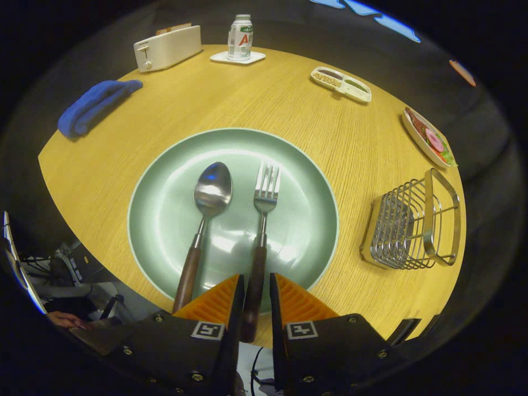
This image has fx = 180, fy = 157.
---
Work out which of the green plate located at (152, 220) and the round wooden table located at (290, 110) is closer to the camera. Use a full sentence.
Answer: Checking the green plate located at (152, 220) against the round wooden table located at (290, 110), the one with less depth is the green plate.
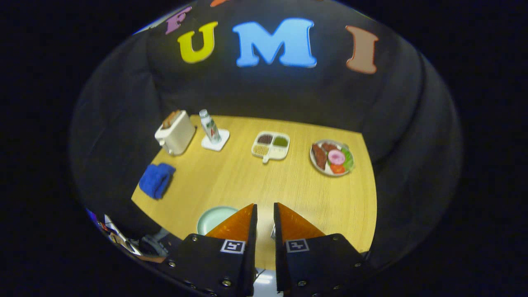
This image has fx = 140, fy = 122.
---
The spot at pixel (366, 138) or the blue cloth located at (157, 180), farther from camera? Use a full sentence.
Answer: Comparing the blue cloth located at (157, 180) and the spot at pixel (366, 138), the more distant object is the spot at pixel (366, 138).
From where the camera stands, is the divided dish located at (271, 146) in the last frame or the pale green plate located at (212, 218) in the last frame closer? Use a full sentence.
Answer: Of the divided dish located at (271, 146) in the last frame and the pale green plate located at (212, 218) in the last frame, the camera is closer to the pale green plate.
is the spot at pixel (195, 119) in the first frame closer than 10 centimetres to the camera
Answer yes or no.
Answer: no
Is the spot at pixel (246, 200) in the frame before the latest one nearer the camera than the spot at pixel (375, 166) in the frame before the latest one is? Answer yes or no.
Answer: yes
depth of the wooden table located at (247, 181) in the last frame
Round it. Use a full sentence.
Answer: From the lens, the wooden table located at (247, 181) in the last frame is about 51 centimetres away.
